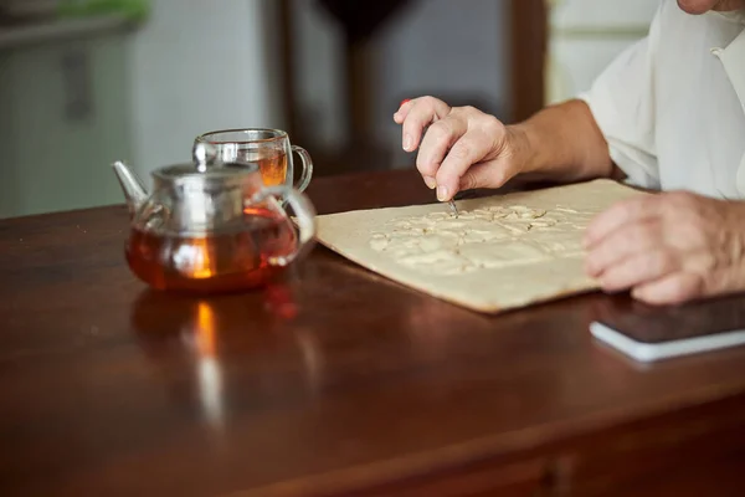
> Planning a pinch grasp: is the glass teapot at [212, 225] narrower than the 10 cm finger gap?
no
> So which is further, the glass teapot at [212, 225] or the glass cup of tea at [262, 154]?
glass cup of tea
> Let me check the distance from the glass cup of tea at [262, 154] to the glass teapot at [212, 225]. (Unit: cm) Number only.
23
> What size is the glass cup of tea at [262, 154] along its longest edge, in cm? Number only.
11
